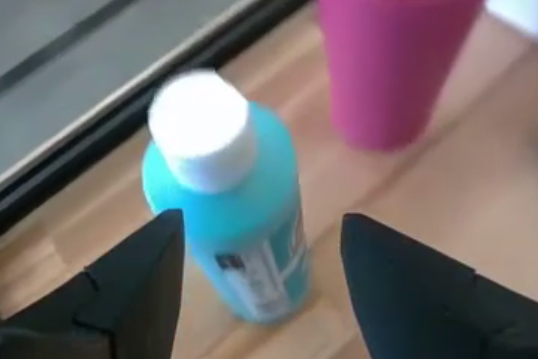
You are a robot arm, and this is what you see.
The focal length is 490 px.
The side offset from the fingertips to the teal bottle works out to 0.008 m to the left.
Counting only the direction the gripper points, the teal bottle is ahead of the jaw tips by 0.031 m.
